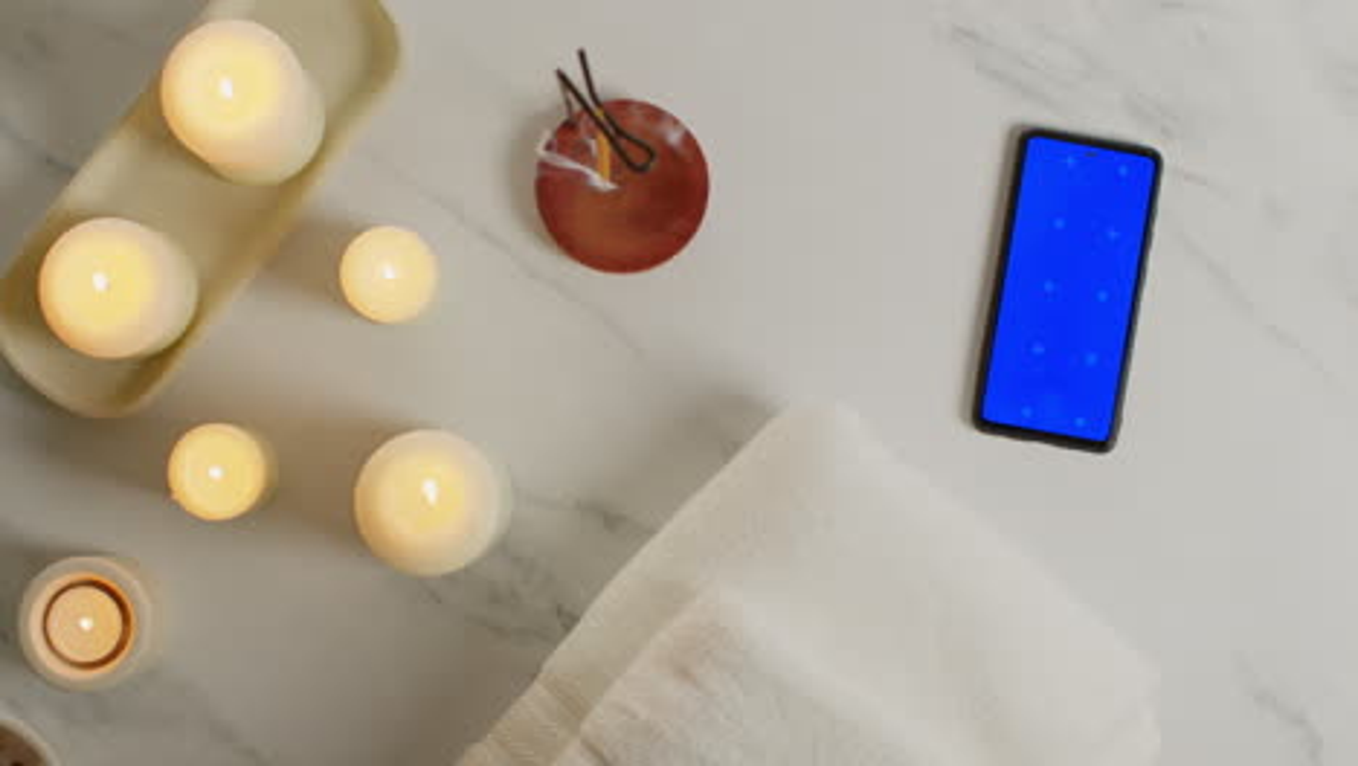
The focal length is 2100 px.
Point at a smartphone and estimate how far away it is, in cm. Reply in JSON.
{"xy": [1069, 288], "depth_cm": 109.9}
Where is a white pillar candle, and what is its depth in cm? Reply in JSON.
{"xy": [242, 103], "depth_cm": 100.0}
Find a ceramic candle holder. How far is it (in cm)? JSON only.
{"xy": [88, 622], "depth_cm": 103.8}
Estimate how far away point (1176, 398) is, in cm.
110.2
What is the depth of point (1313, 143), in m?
1.113
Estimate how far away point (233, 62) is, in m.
0.997
